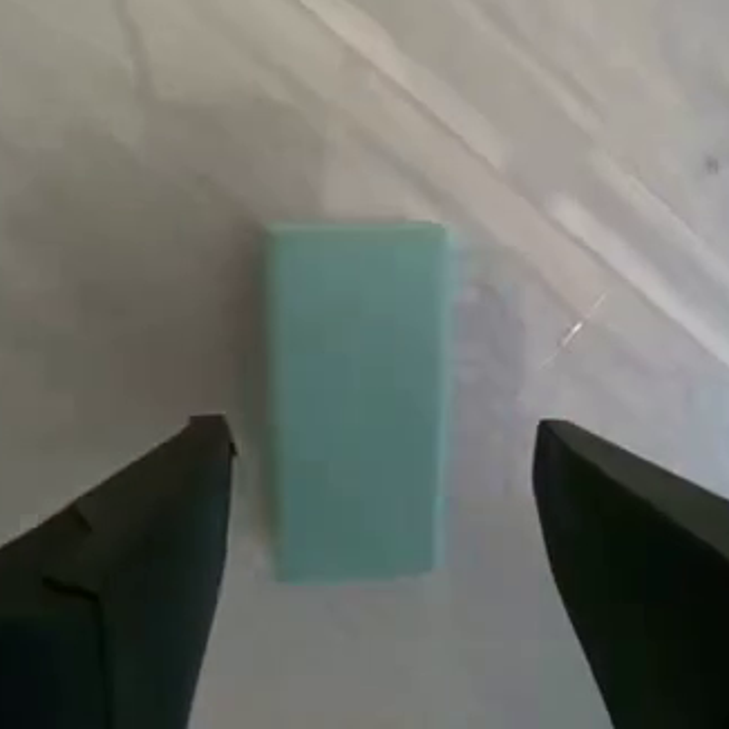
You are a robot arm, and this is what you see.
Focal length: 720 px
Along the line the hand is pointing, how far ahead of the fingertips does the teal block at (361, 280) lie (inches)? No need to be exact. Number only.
1
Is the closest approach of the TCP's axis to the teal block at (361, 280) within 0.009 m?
No.
